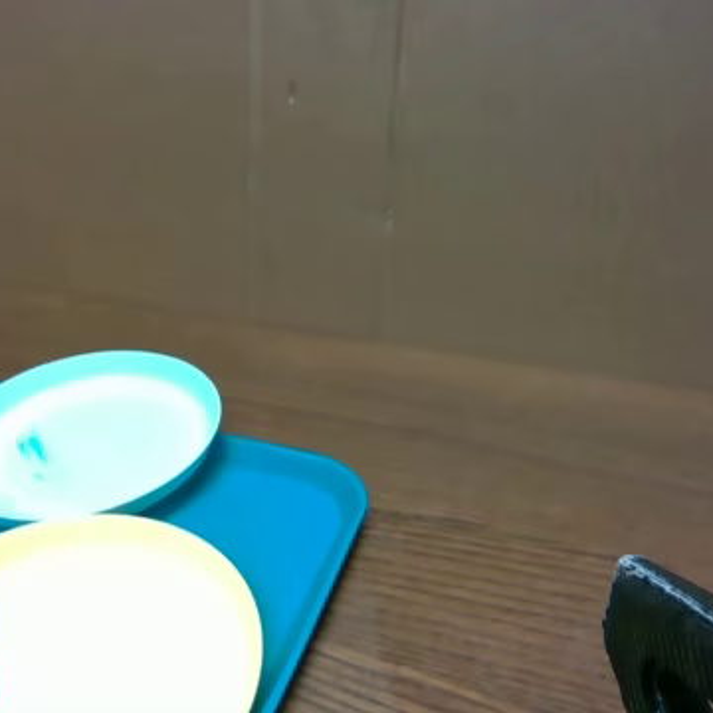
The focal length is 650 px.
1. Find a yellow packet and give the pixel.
The camera can't see the yellow packet from here.
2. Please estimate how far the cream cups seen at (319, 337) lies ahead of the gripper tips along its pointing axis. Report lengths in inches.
No cream cups in view, so I can't say.
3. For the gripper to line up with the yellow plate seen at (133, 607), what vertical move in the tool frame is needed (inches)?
down 7.2 inches
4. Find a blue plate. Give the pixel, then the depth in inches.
(82, 428), 18.5 inches
